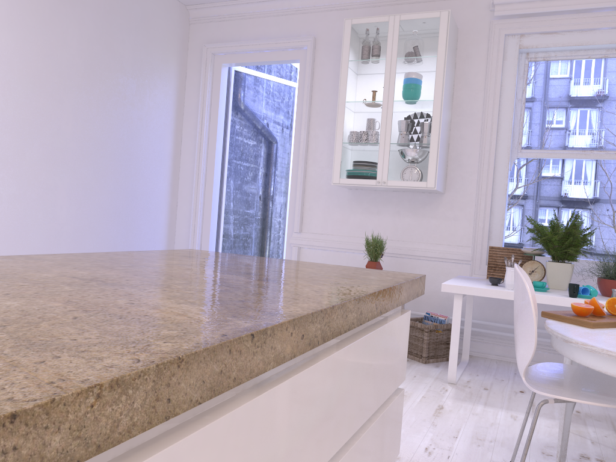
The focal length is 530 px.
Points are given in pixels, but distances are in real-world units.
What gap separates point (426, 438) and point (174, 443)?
2.26m

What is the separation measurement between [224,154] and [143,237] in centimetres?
116

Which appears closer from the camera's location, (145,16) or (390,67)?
(390,67)

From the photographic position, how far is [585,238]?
3.37 metres

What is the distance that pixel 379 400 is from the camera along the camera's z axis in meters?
0.93

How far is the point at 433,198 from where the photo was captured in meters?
4.29

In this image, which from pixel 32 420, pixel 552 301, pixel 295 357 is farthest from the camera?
pixel 552 301

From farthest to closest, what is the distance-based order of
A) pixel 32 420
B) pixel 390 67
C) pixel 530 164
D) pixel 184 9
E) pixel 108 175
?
pixel 530 164, pixel 184 9, pixel 108 175, pixel 390 67, pixel 32 420

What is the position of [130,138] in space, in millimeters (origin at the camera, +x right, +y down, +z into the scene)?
(-1542, -804, 4642)

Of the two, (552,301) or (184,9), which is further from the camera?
(184,9)

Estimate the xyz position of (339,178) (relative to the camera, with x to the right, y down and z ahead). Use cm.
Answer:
(25, -41, 420)

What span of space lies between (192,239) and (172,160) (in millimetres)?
789

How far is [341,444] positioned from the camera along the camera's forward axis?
75 cm

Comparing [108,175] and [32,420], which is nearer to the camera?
[32,420]

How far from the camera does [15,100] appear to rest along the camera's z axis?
3.62 metres

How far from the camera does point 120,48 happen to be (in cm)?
445

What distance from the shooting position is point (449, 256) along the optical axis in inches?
166

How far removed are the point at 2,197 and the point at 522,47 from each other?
3903 mm

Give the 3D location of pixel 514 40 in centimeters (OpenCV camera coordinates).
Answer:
(158, -146, 410)

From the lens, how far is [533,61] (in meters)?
4.14

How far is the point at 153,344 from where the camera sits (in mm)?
418

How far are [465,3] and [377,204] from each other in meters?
1.72

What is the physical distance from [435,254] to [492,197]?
0.62 metres
